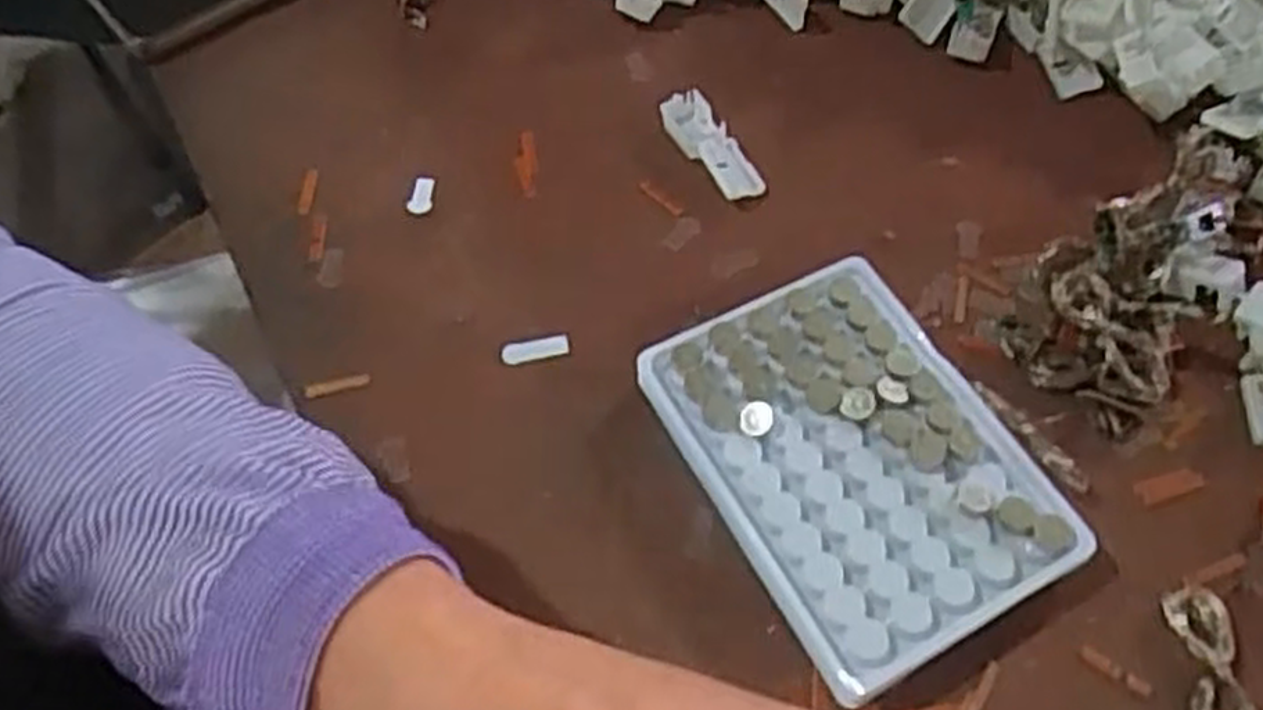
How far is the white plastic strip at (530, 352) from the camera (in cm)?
39.7
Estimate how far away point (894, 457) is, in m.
0.354
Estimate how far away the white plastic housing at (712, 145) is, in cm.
45.1
